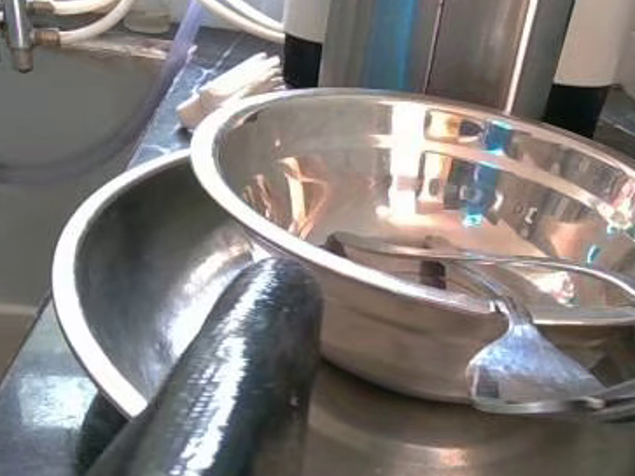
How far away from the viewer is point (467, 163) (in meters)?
0.24

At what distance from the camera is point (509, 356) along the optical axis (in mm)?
124

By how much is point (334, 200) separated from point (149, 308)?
0.07 metres

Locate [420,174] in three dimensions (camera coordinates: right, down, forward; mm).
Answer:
(35, -22, 235)

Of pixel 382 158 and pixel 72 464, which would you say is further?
pixel 382 158

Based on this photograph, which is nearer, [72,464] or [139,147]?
[72,464]

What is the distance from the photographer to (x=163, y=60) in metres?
0.49

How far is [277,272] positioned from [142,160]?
23.0 centimetres

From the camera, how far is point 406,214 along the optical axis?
0.23 meters

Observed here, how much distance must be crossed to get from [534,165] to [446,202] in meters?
0.03

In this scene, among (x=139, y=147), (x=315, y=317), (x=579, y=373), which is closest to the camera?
(x=315, y=317)

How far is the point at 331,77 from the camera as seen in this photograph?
0.34 m

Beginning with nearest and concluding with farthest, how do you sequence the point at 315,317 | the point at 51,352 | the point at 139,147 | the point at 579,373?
the point at 315,317, the point at 579,373, the point at 51,352, the point at 139,147

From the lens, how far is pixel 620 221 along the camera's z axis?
0.20 metres

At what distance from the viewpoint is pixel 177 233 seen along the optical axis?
20.3 centimetres

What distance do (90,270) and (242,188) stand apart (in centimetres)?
5.7

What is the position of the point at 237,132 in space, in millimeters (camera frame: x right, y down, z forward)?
(-23, -30, 204)

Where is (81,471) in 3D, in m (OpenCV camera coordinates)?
(-0.049, 0.048, 0.146)

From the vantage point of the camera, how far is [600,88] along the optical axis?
0.44 metres

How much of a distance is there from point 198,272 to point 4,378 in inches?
2.18

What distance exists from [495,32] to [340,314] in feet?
0.63

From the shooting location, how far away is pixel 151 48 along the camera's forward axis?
49.0 cm

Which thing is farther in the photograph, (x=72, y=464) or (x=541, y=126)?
(x=541, y=126)
